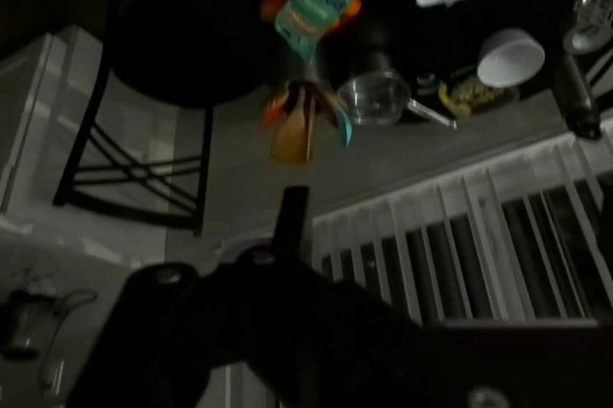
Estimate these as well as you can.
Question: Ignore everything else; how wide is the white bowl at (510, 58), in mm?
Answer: 155 mm

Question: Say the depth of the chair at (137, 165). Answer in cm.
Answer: 187.4 cm

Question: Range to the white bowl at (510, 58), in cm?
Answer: 123.8 cm

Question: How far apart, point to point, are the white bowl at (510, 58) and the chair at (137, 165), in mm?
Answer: 1320 mm

